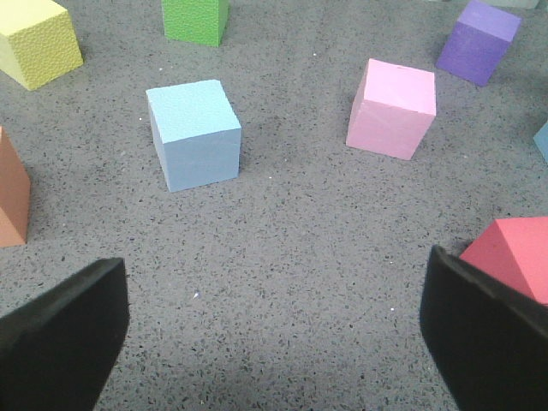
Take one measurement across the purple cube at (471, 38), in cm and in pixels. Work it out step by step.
Physical size: about 5.8 cm
Endpoints: (452, 29), (502, 54)
Size in the image = sqrt((502 - 452)^2 + (54 - 29)^2) = 56 px
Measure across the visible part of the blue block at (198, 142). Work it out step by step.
Physical size: about 8.1 cm
Endpoints: (187, 84), (207, 183)
Size in the image = sqrt((207 - 187)^2 + (183 - 84)^2) = 101 px
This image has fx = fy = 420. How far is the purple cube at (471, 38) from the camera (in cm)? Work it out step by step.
Distance from the camera = focal length * physical size / size in the image = 420 * 5.8 / 56 = 43.5 cm
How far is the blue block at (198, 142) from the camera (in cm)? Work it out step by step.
Distance from the camera = focal length * physical size / size in the image = 420 * 8.1 / 101 = 33.7 cm
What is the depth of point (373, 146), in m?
0.395
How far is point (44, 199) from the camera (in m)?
0.328
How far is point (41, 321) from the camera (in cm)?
6.9
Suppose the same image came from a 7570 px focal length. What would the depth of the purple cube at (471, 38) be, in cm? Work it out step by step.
Distance from the camera = focal length * physical size / size in the image = 7570 * 5.8 / 56 = 784.0 cm
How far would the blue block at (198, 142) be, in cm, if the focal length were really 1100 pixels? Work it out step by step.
Distance from the camera = focal length * physical size / size in the image = 1100 * 8.1 / 101 = 88.2 cm
